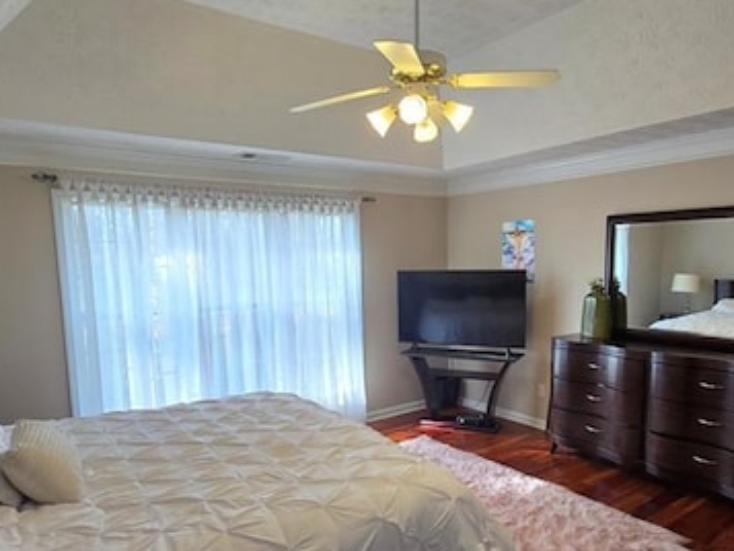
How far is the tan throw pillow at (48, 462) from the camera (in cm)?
187.8
